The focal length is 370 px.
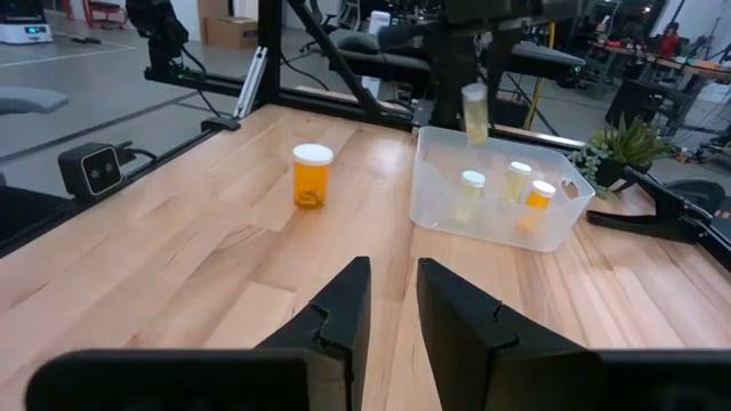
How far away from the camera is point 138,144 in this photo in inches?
87.59

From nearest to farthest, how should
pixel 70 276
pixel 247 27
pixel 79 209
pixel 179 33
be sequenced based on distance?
1. pixel 70 276
2. pixel 79 209
3. pixel 179 33
4. pixel 247 27

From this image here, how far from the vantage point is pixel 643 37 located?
13.043 feet

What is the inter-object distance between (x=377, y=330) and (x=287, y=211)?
186 mm

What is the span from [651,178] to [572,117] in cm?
364.4

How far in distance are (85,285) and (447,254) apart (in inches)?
13.01

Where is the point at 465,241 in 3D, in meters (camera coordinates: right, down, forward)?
(0.117, 0.039, 0.426)

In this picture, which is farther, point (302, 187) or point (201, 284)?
point (302, 187)

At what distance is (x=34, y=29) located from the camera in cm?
361.5

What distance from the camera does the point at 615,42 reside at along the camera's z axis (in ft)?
13.14

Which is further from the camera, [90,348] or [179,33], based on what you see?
[179,33]

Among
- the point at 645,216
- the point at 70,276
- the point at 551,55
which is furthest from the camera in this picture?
the point at 551,55

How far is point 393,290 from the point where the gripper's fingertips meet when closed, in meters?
0.24

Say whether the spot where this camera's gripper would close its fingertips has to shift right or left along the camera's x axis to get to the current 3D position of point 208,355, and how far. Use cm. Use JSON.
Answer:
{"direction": "left", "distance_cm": 2.5}

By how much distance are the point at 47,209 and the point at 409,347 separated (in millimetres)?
374

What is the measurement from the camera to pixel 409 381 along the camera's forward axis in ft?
0.87

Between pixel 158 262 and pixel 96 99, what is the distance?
3136 mm

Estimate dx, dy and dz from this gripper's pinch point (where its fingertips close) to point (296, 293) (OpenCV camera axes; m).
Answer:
(-0.069, 0.056, 0.210)

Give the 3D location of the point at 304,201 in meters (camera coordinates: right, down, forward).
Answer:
(-0.070, -0.007, 0.434)

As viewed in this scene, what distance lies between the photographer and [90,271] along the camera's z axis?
0.31m

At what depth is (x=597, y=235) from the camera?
0.48 meters

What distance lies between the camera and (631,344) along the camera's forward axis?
326 mm

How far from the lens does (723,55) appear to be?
336.9 centimetres

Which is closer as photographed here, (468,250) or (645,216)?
(468,250)

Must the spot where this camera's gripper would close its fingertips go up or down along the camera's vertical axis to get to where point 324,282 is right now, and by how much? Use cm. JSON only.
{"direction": "down", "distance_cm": 5.0}

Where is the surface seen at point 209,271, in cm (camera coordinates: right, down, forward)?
(-13.7, 5.6, 32.6)

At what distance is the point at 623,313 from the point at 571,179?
0.16 m
